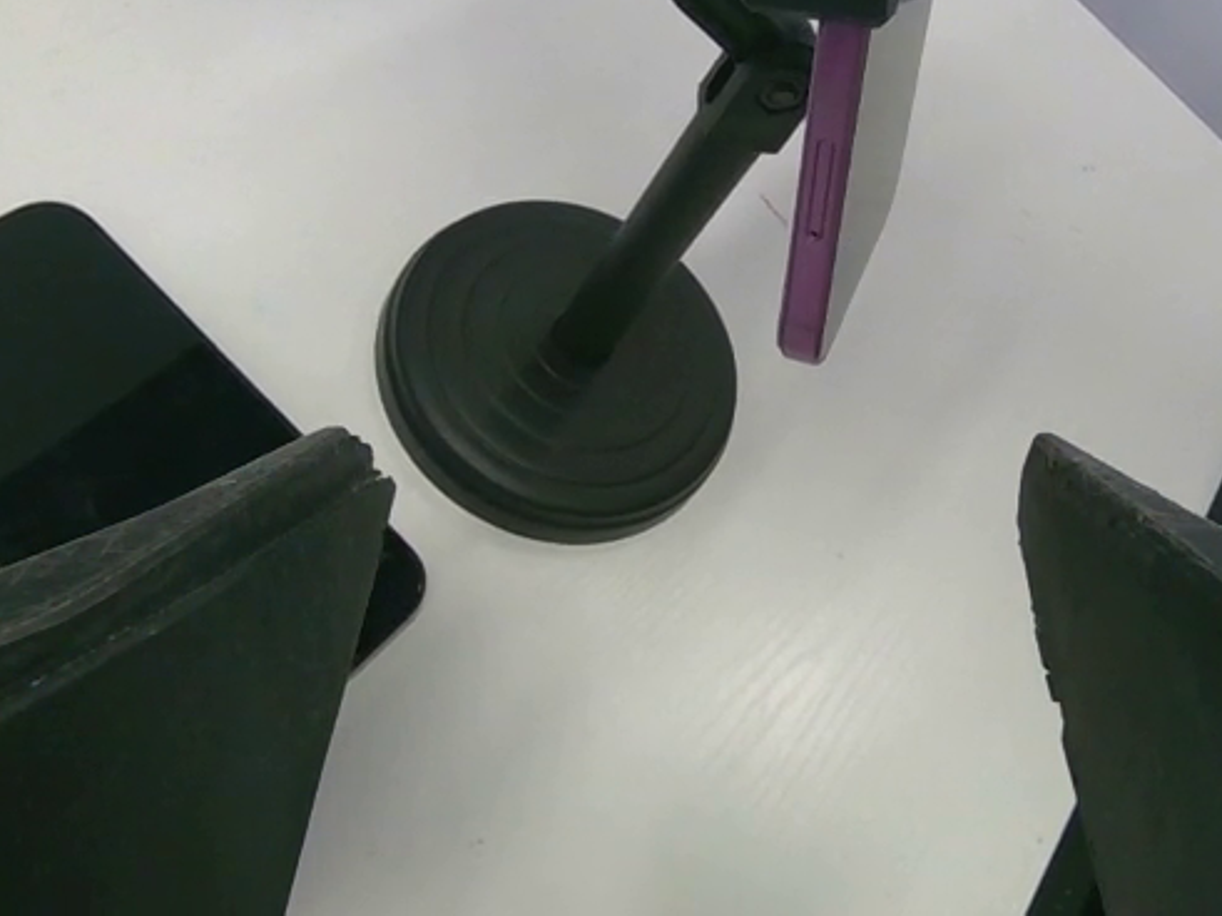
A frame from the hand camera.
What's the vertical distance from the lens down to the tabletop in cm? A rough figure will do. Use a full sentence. The lens's height over the tabletop is 29 cm.
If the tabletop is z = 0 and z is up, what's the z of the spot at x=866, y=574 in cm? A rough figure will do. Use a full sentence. Measured up from the tabletop, the spot at x=866, y=574 is at 0 cm.
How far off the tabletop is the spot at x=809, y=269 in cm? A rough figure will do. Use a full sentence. Relative to the tabletop, the height of the spot at x=809, y=269 is 16 cm.
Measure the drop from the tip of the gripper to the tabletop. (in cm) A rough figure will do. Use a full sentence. The fingertips are 16 cm off the tabletop.
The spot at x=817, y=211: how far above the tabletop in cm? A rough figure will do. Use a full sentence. Relative to the tabletop, the height of the spot at x=817, y=211 is 16 cm.
